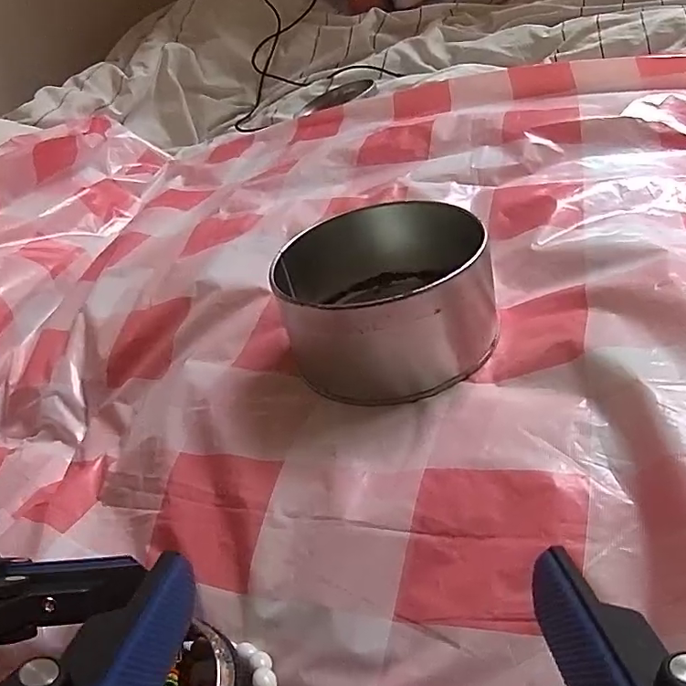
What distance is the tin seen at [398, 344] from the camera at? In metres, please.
It's roughly 0.22 metres from the lens.
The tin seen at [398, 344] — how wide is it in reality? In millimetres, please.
Probably around 91 millimetres.
